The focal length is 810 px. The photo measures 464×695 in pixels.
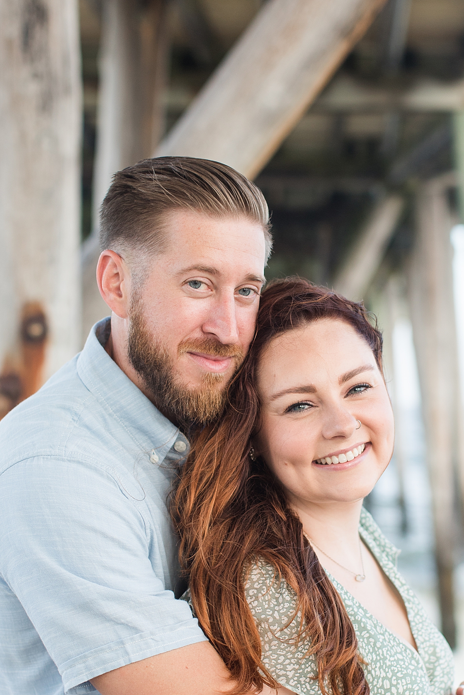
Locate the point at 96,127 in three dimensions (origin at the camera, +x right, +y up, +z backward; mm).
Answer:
(-1246, 2019, -7811)

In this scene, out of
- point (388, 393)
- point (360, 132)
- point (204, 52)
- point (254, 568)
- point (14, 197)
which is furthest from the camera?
point (360, 132)

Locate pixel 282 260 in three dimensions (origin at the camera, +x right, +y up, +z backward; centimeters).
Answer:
(95, 160, -1516)

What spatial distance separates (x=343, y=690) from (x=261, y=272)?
0.75 m

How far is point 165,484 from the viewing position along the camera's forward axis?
1.38 metres

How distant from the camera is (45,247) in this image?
2.17 m

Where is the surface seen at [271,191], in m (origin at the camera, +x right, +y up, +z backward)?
(0.51, 2.00, -10.64)

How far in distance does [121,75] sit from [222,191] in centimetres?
245

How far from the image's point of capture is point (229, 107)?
7.96 ft

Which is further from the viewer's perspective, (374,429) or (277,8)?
(277,8)

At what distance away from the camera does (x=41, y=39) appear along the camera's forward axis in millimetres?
2194

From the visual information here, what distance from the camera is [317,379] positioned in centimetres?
148

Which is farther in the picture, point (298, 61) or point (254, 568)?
point (298, 61)

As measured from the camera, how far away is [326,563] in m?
1.46

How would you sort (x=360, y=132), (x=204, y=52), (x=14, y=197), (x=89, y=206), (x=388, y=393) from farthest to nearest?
(x=89, y=206)
(x=360, y=132)
(x=204, y=52)
(x=14, y=197)
(x=388, y=393)

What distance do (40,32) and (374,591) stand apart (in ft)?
5.34

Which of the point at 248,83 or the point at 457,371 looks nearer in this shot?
the point at 248,83

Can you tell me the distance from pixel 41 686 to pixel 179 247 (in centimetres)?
76

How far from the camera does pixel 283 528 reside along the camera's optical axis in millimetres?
1392

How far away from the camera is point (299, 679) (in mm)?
1205

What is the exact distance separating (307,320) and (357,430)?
0.23m

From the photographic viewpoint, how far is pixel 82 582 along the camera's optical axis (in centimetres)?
110

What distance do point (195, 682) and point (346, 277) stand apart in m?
7.06
